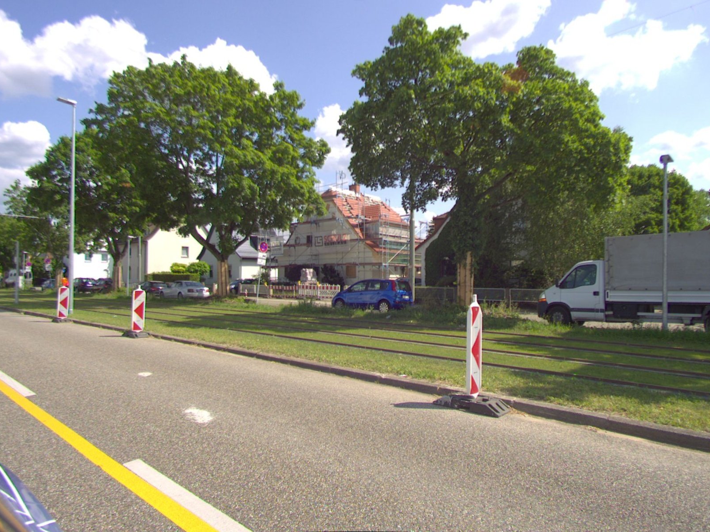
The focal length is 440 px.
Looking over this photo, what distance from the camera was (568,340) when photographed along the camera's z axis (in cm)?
1090

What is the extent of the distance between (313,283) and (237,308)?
14392 mm

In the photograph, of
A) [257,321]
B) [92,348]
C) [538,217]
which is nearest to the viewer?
[92,348]

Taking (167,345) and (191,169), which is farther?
(191,169)

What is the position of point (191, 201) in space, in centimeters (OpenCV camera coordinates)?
(-966, -371, 2624)

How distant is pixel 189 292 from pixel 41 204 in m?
18.5

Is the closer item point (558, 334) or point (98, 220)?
point (558, 334)

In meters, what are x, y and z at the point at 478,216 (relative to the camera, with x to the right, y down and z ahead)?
(4.61, -1.81, 16.44)

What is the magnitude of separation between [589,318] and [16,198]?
185ft

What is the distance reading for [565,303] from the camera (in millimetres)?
13862

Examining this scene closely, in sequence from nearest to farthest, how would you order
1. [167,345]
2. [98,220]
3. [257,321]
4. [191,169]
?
[167,345] < [257,321] < [191,169] < [98,220]

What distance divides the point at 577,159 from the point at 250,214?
19607 mm

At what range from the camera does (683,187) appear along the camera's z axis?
3804 cm

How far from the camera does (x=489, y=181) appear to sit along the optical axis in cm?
1825

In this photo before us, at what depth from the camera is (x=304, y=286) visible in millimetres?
33552

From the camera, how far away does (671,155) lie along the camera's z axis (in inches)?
445

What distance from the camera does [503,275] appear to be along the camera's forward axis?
81.6ft

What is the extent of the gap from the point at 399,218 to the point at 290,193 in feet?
74.8

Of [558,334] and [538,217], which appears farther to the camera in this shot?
[538,217]

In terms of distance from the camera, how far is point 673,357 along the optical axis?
835 cm

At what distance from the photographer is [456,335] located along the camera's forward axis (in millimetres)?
11974

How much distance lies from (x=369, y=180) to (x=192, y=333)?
31.9ft

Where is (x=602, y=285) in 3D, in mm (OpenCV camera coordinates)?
(7489, 567, 13266)
